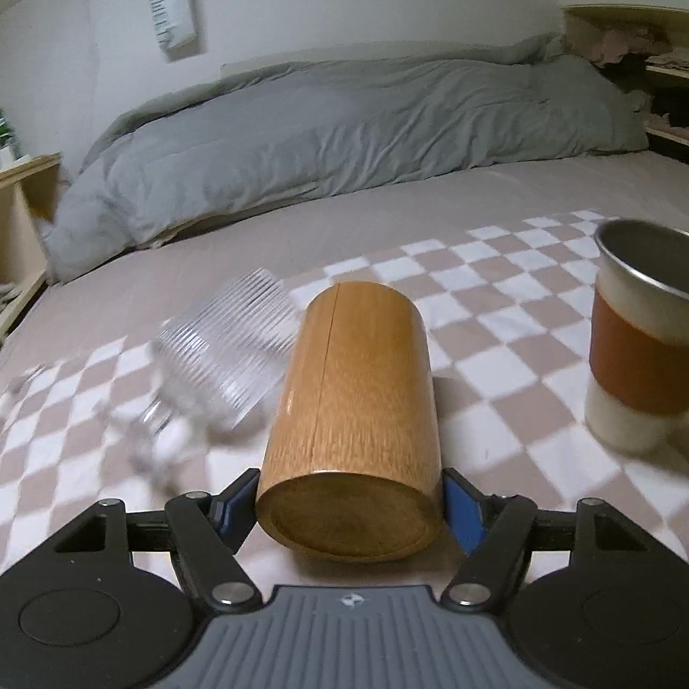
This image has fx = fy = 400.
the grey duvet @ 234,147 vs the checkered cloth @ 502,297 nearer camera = The checkered cloth
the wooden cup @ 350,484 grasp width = 0.059m
